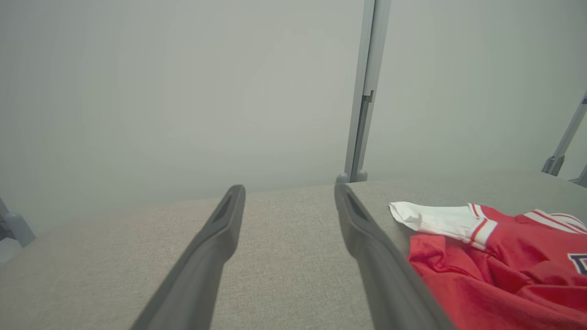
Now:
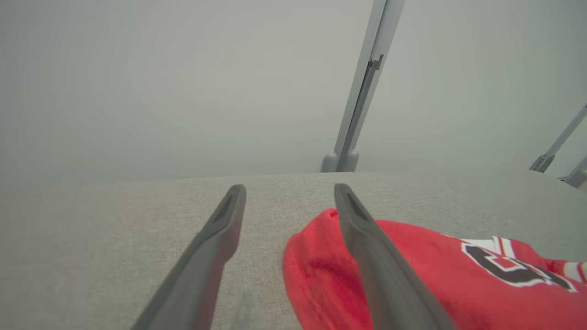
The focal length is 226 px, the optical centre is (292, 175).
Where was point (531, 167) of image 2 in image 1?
[542, 170]
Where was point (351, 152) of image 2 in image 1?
[360, 171]
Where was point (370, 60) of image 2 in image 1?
[363, 95]
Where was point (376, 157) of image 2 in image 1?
[383, 174]
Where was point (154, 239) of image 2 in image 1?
hidden
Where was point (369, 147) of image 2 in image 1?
[375, 165]
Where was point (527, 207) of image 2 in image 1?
[500, 195]
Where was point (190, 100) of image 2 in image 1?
[226, 141]
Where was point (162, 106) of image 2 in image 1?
[206, 147]
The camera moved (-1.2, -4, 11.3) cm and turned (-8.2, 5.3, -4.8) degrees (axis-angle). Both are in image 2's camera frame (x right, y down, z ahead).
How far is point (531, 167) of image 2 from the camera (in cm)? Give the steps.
In image 1: (542, 170)
Lens distortion: too large to triangulate
Depth by eye ≈ 95.9 cm
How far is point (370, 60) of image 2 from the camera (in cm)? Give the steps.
In image 1: (363, 95)
Lens distortion: small
With the camera's turn undone = (363, 95) rotated by (8.2, -5.3, 4.8) degrees = (352, 65)
Shift in x = 352 - 370 = -18 px
Pixels from centre = 352 - 292 = 60 px
Depth = (focal length · move right - pixels from centre · move ahead) / shift = (226 · (-1.2) - 60 · 11.3) / (-18) = (-271.2 - 678) / (-18) = -949.2 / (-18) = 52.7 cm
